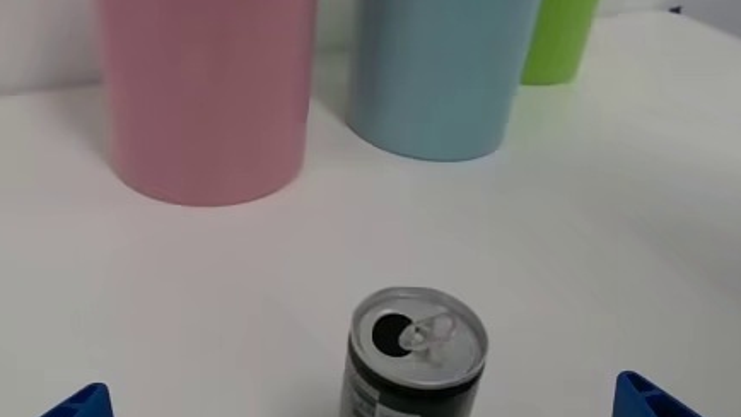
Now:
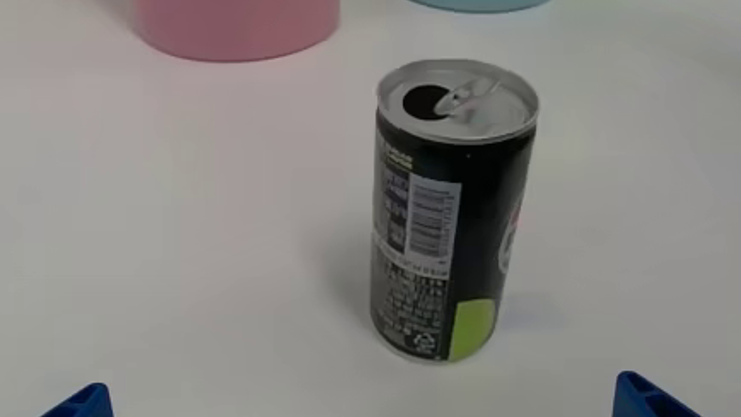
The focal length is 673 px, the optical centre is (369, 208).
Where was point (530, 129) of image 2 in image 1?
[479, 370]
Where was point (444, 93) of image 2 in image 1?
[408, 323]
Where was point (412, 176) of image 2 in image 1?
[378, 406]
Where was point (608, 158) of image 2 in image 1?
[545, 327]
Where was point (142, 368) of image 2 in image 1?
out of view
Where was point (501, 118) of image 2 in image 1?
[455, 357]
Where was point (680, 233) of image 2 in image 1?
[605, 411]
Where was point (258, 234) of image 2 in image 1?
[227, 403]
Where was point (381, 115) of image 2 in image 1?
[354, 349]
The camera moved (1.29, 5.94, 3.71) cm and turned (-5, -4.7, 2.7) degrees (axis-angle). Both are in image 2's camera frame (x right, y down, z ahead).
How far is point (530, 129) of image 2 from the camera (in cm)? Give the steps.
Same point in image 1: (479, 370)
Lens distortion: small
Without the rotation = (479, 370) rotated by (5, 4.7, -2.7) degrees = (540, 305)
Shift in y = 305 − 129 = 176 px
Pixels from centre = 305 − 208 = 97 px
Depth = (focal length × move down − pixels from centre × move ahead) ÷ shift = (673 × 5.94 − 97 × 3.71) ÷ 176 = (3997.62 − 359.87) ÷ 176 = 3637.75 ÷ 176 = 20.7 cm
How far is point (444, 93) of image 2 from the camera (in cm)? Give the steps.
Same point in image 1: (408, 323)
Lens distortion: small
Without the rotation = (408, 323) rotated by (5, 4.7, -2.7) degrees = (467, 261)
Shift in y = 261 − 93 = 168 px
Pixels from centre = 261 − 208 = 53 px
Depth = (focal length × move down − pixels from centre × move ahead) ÷ shift = (673 × 5.94 − 53 × 3.71) ÷ 168 = (3997.62 − 196.63) ÷ 168 = 3800.99 ÷ 168 = 22.6 cm
